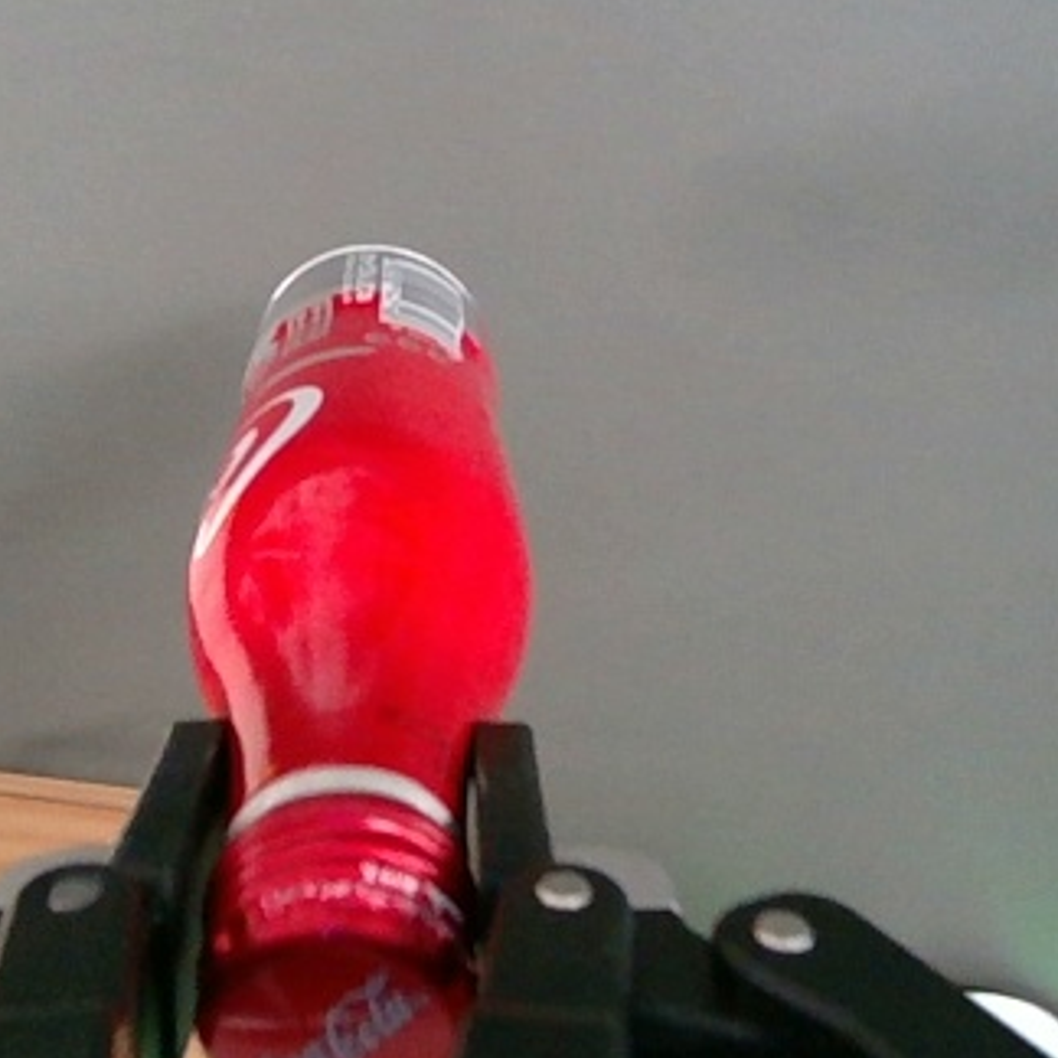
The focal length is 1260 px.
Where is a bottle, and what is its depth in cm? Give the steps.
Position in the image: (357, 569)
Edges: (200, 684), (511, 684)
Span in the image = 511 - 200 = 311 px
True span ~ 4.2 cm
Distance from the camera = focal length * true span / span in the image = 1260 * 4.2 / 311 = 17.0 cm
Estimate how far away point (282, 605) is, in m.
0.17
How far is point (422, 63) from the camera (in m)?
0.50
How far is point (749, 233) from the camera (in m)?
0.53
